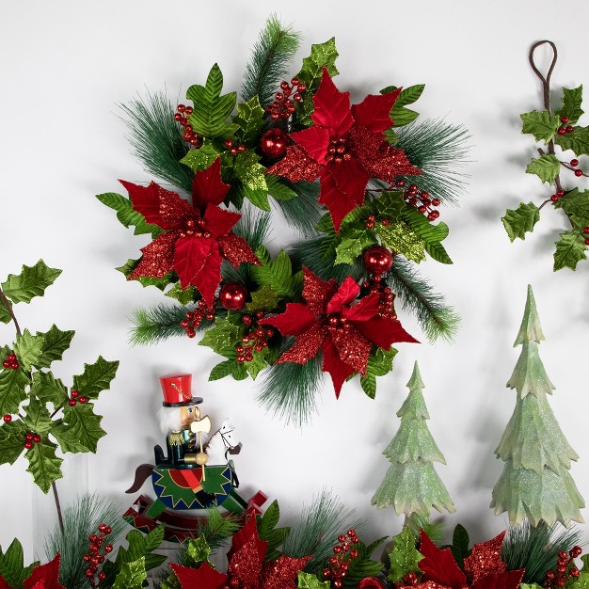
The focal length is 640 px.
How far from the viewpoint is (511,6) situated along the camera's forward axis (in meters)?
1.02

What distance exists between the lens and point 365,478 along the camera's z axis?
109 cm

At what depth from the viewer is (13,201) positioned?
1.07 m

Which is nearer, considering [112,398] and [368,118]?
[368,118]

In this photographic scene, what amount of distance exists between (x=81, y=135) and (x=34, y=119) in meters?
0.08

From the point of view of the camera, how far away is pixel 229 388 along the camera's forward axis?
1079 mm

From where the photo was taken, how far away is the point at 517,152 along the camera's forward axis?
104 centimetres

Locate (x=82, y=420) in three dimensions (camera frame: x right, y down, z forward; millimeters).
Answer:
(-324, 192, 971)

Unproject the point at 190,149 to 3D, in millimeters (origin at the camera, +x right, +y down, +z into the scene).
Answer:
(-166, -233, 1020)

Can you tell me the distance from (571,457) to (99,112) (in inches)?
37.1

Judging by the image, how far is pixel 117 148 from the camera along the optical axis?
3.44ft

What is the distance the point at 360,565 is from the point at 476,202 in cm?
61

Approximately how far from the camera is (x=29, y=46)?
41.2 inches

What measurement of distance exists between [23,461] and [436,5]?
1029 millimetres

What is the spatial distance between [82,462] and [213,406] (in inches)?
9.8

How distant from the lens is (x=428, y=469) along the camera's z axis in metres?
1.01

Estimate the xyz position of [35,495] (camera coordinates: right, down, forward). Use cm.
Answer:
(-45, 35, 111)

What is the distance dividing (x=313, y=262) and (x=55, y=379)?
446 mm

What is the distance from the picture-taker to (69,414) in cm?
98

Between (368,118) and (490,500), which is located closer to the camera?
(368,118)
